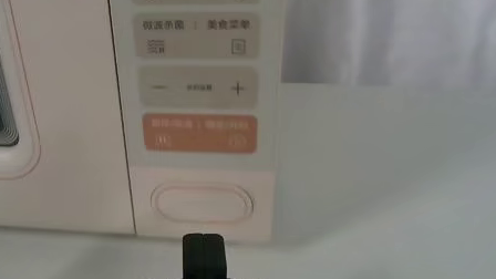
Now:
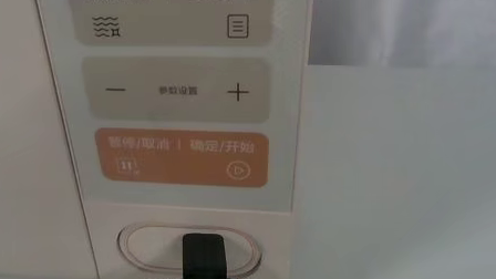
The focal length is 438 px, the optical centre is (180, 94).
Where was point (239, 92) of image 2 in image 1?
[238, 88]
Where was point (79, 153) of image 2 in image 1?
[129, 131]
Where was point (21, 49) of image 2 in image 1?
[98, 60]
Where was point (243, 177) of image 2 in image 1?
[240, 147]
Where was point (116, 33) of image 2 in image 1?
[162, 50]
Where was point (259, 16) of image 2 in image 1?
[251, 40]
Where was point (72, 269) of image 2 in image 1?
[115, 223]
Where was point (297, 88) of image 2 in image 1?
[274, 85]
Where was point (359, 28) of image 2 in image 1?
[331, 53]
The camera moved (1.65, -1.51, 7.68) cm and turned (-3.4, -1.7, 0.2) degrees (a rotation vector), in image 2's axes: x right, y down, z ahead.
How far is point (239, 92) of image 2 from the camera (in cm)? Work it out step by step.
In image 1: (238, 88)
Lens distortion: small
Without the rotation = (238, 88) rotated by (3.4, 1.7, -0.2) degrees = (251, 62)
Disparity in y = 62 - 92 = -30 px
Pixels from centre = 62 - 94 = -32 px
Depth = (focal length * move down - pixels from centre * move ahead) / disparity = (438 * (-1.51) - (-32) * 7.68) / (-30) = (-661.38 - (-245.76)) / (-30) = -415.62 / (-30) = 13.9 cm
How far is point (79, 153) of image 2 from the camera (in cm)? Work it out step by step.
In image 1: (129, 131)
Lens distortion: small
Without the rotation = (129, 131) rotated by (3.4, 1.7, -0.2) degrees = (142, 105)
Disparity in x = 142 - 79 = 63 px
Pixels from centre = 142 - 180 = -38 px
Depth = (focal length * move right - pixels from centre * move ahead) / disparity = (438 * 1.65 - (-38) * 7.68) / 63 = (722.7 - (-291.84)) / 63 = 1014.54 / 63 = 16.1 cm
